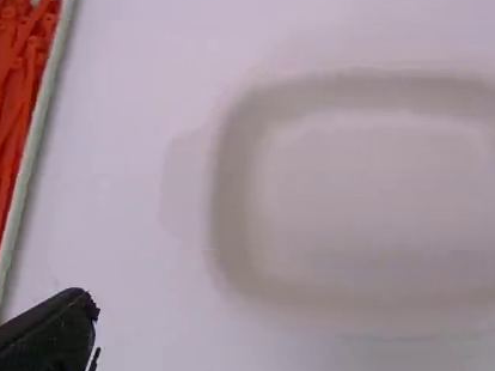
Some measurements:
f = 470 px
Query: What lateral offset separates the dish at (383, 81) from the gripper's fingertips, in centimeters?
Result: Right: 3.7 cm.
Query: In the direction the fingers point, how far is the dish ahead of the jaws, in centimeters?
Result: 19.5 cm.
